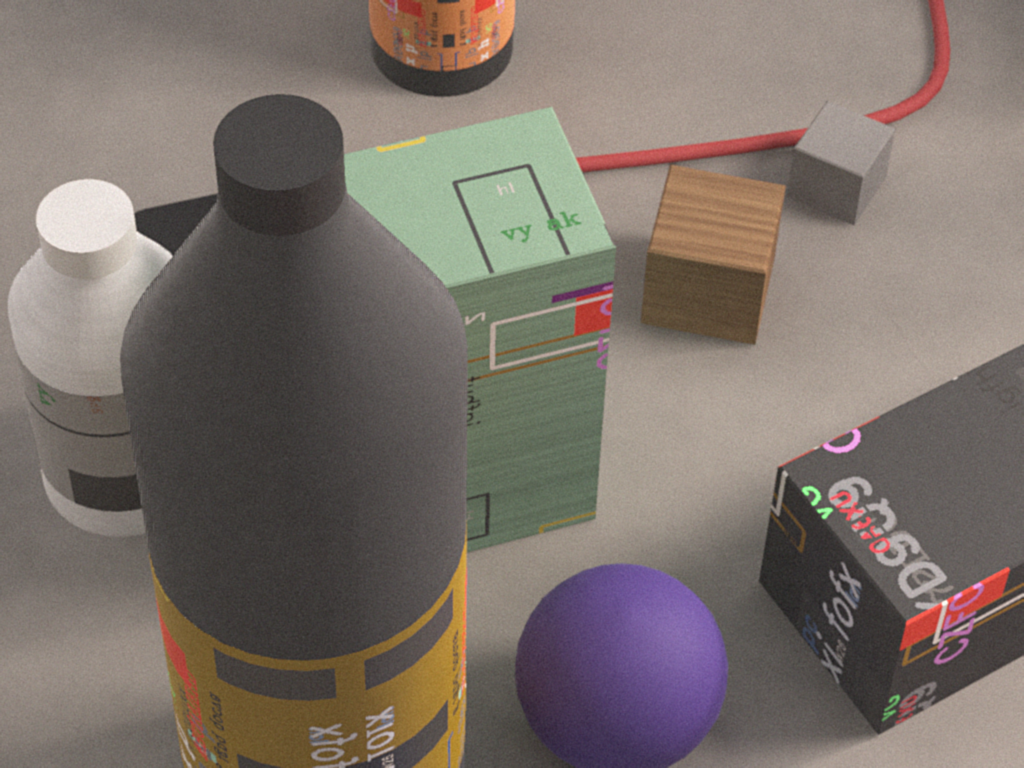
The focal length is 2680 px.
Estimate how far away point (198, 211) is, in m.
1.00
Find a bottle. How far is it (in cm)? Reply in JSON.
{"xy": [82, 349], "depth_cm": 84.8}
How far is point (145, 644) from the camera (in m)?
0.90
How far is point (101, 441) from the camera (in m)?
0.88
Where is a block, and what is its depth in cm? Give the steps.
Pixel: (711, 254)
Edges: (696, 333), (726, 175)
Apparent size = sqrt((726 - 696)^2 + (333 - 175)^2) = 161 px
True size: about 5.9 cm
Distance = focal length * true size / apparent size = 2680 * 5.9 / 161 = 98.2 cm
